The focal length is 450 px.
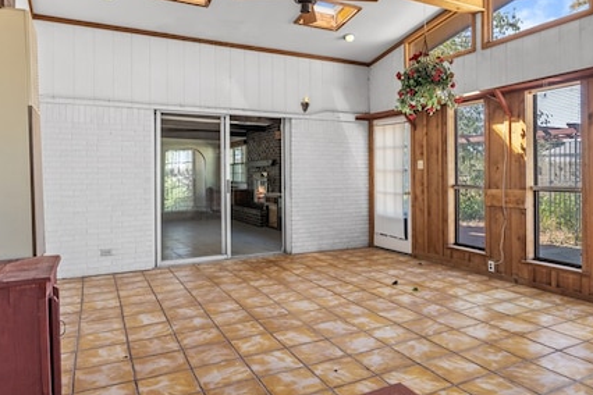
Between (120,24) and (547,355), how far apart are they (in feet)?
19.0

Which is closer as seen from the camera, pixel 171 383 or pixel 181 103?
pixel 171 383

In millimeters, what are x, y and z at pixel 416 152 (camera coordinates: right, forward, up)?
(1780, 6451, 672)

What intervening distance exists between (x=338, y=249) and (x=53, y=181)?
13.5 feet

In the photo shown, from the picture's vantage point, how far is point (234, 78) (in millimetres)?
6476

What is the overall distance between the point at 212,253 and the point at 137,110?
226 cm

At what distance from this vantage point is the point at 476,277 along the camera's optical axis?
531cm

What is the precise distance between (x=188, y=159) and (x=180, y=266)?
1901mm

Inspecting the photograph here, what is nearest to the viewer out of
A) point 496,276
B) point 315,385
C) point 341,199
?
point 315,385

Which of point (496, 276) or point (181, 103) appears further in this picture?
point (181, 103)

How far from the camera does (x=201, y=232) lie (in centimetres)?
833

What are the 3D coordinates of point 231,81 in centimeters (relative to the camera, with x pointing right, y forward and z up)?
(-92, 646, 169)

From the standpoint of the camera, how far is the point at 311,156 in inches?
278

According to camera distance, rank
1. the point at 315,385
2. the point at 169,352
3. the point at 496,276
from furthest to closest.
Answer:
1. the point at 496,276
2. the point at 169,352
3. the point at 315,385

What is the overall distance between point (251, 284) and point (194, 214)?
306 cm

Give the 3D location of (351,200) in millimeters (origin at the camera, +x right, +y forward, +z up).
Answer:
(924, 7413, -45)

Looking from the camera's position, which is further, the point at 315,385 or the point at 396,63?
the point at 396,63

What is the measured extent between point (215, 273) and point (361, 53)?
401 cm

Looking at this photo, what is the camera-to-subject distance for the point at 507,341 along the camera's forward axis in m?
3.34

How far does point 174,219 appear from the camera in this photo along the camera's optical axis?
7.76 metres

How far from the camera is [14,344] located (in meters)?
1.91

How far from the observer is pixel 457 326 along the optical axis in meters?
3.69

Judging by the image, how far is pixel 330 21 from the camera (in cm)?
601
